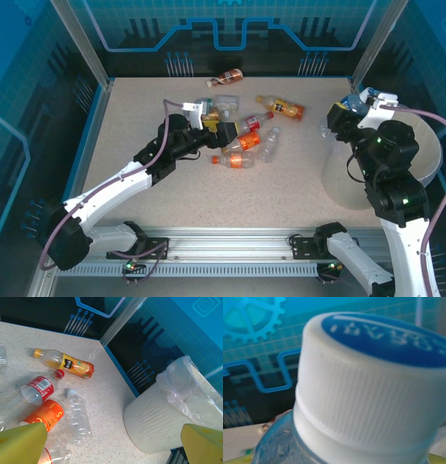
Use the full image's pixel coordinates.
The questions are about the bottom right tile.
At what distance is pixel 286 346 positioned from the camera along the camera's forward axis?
640 mm

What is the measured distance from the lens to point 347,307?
1.896ft

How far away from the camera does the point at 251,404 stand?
0.763 m

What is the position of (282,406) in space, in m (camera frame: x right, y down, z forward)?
(-0.215, 0.110, 0.771)

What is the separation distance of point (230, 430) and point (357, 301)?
0.736 m

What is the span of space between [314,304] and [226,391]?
487 millimetres

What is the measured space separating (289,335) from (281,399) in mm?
269

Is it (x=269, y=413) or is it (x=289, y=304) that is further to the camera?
(x=269, y=413)

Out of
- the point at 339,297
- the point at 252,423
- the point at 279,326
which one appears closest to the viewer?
the point at 339,297

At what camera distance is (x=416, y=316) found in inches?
23.16

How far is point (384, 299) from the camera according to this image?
565 mm

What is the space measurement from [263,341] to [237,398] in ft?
0.921

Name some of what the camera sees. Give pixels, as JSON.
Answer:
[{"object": "blue-topped white cap", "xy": [379, 391]}]

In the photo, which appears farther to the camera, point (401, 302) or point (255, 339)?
point (255, 339)

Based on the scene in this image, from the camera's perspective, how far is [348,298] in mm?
565

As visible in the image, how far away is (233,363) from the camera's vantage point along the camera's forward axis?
26.41 inches

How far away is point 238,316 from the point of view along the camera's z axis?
59.1cm

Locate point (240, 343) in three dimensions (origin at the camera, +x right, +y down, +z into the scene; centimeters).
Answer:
(-31.9, -12.5, 63.5)
